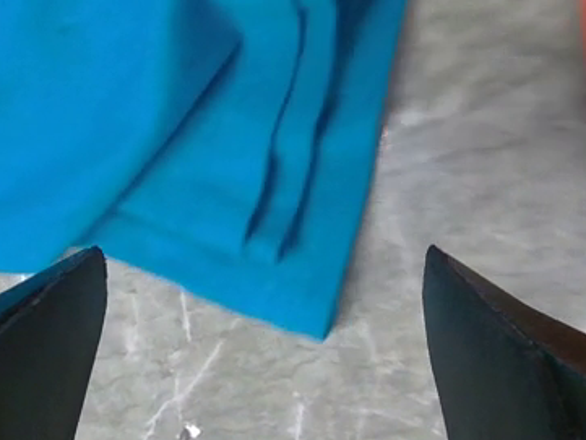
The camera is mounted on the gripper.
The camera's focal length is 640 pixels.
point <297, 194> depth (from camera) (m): 0.209
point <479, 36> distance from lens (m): 0.174
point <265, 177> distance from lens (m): 0.210
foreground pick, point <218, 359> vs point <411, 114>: point <411, 114>
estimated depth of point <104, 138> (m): 0.219
